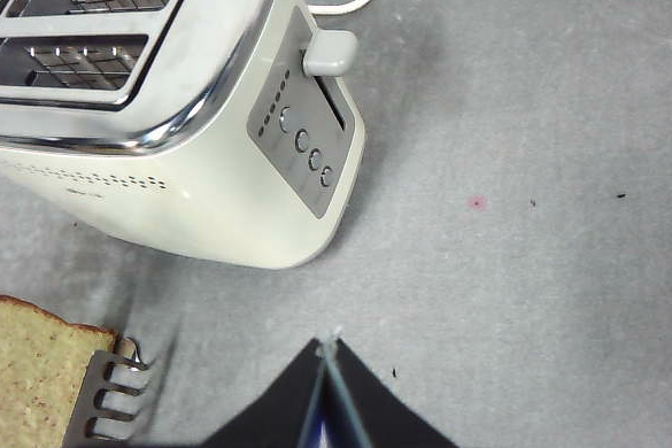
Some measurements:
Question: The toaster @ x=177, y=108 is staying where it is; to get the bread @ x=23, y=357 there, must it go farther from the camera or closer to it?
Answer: Closer

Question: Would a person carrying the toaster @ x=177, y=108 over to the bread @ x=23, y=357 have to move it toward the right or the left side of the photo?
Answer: Left

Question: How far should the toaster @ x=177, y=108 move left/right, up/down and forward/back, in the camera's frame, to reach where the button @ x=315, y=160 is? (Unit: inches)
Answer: 2.4 in to the right, 0.4 in down and 3.3 in forward

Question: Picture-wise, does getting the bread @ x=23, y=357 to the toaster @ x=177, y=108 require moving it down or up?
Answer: Up

